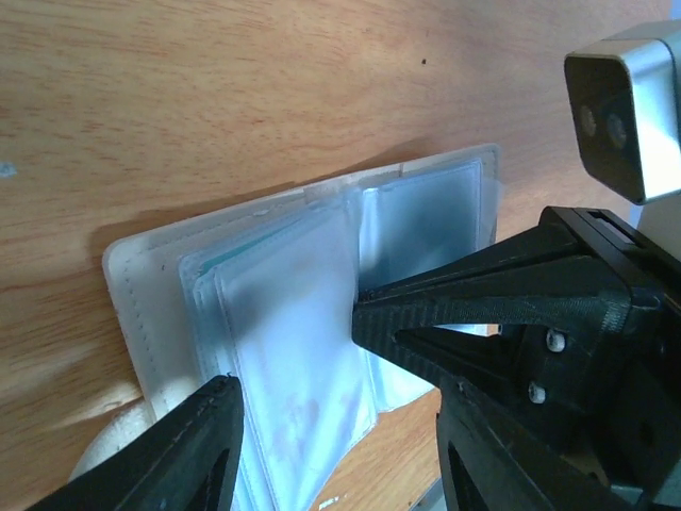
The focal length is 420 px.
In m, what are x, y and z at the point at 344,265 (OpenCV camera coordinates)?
(0.002, 0.004, 0.139)

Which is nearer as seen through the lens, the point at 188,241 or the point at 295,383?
the point at 188,241

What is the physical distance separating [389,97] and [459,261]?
0.063 metres

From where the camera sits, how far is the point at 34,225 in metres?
0.080

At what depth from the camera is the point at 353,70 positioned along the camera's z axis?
0.133 meters

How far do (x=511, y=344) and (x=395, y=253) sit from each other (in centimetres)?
5.4

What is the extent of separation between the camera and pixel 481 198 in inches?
7.41

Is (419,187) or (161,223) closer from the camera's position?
(161,223)

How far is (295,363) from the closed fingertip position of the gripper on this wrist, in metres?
0.034

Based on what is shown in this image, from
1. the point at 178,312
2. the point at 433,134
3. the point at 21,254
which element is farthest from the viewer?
the point at 433,134

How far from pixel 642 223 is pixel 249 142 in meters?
0.139

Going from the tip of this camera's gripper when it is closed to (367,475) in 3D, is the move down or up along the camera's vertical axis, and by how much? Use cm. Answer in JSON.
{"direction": "down", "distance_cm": 6.9}

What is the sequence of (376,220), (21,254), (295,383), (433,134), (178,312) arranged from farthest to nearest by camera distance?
(433,134) → (376,220) → (295,383) → (178,312) → (21,254)

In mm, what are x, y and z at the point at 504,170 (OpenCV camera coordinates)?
(94, -46, 232)

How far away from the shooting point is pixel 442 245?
17.7cm

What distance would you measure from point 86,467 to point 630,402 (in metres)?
0.142

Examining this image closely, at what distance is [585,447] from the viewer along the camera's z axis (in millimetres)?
123

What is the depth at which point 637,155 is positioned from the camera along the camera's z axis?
10.8 centimetres

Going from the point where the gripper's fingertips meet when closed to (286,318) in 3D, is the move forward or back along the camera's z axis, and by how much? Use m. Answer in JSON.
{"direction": "forward", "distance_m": 0.026}

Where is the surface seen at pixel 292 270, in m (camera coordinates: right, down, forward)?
(-0.013, 0.005, 0.120)

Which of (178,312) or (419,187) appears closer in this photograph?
(178,312)

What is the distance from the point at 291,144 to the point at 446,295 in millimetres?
66

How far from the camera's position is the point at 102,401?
0.315ft

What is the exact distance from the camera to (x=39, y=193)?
0.261ft

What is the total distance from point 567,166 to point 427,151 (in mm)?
200

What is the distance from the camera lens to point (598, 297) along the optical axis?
0.110m

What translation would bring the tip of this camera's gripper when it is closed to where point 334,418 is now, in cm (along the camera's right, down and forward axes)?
(-0.2, 2.4, 5.0)
